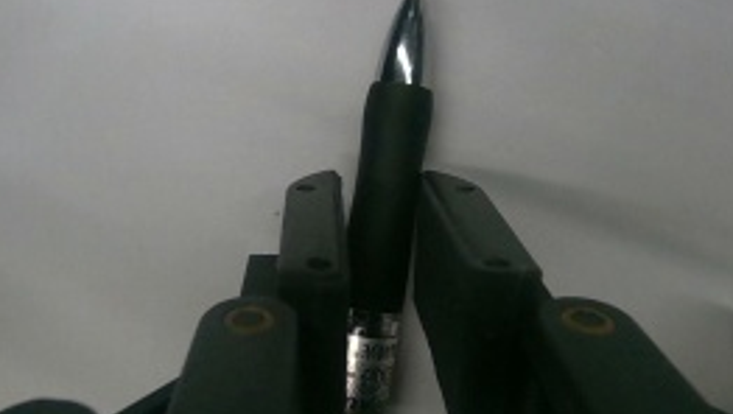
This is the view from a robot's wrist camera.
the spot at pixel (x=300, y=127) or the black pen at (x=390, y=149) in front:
black pen at (x=390, y=149)
